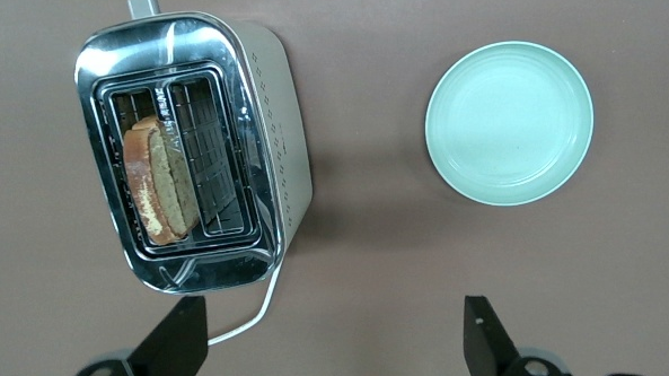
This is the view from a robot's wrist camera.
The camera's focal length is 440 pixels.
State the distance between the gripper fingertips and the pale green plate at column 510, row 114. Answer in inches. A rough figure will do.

17 in

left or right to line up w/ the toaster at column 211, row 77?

left

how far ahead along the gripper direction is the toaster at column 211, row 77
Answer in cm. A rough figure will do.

21 cm

